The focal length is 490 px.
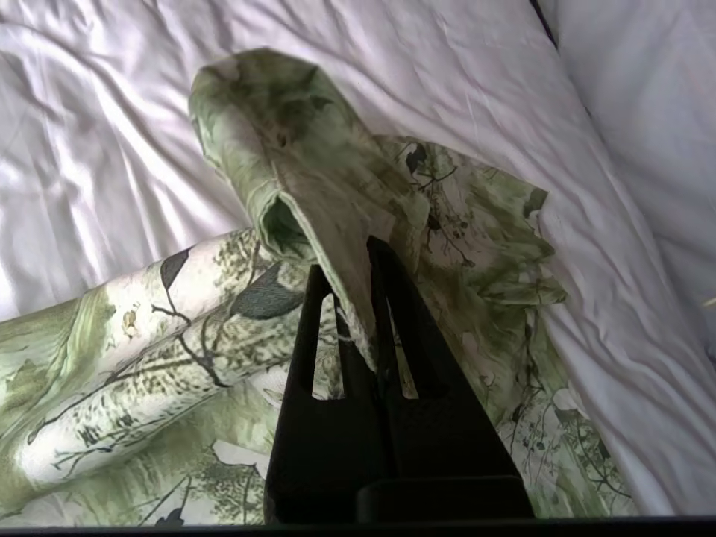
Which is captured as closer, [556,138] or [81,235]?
[81,235]

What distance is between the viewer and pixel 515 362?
1.381 ft

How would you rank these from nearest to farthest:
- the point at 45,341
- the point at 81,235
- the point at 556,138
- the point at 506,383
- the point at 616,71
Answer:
the point at 45,341 → the point at 81,235 → the point at 506,383 → the point at 556,138 → the point at 616,71

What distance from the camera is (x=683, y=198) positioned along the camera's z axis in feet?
3.346

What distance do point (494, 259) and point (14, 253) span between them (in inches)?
15.18

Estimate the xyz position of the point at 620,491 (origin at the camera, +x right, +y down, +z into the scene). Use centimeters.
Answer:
(23.2, 20.0, 45.4)

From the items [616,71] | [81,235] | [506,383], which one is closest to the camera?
[81,235]

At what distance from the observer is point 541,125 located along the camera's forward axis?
1.883 feet

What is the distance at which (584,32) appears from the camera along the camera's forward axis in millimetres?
1074

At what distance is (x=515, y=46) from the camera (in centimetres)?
60.5

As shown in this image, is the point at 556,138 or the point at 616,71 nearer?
the point at 556,138

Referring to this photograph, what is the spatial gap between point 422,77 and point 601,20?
741 mm

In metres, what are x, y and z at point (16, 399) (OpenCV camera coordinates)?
(-0.192, 0.074, 0.253)

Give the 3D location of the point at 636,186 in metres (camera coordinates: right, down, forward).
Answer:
(0.577, -0.170, 1.073)

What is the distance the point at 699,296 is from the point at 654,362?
647 mm

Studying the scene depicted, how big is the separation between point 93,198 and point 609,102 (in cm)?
108.6

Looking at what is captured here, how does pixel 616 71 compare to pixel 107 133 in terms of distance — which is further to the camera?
pixel 616 71

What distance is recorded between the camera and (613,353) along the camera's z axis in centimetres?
51.0

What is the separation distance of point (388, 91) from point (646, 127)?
0.772m

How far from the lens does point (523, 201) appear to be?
50.2 cm

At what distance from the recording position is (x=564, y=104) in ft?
2.002

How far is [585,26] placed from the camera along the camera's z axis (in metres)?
1.070

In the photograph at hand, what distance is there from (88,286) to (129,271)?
0.029 metres
